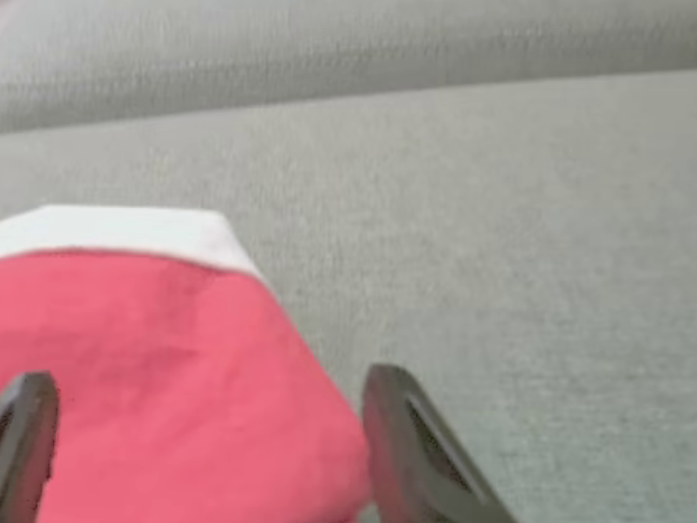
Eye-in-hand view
Looking at this photo, what's the depth of pixel <145, 320>? It's 0.162m away.
distance from pixel <483, 115> to pixel <564, 70>? Somewhere around 0.214m.
the depth at pixel <464, 292>? The camera is 0.220m from pixel <464, 292>.
Which is nearer in depth, pixel <483, 115> or pixel <359, 75>? Looks like pixel <483, 115>.
i need the depth for pixel <564, 70> 0.518m, roughly.
I want to know how far pixel <191, 416> is from pixel <464, 292>. That's roughly 0.099m.
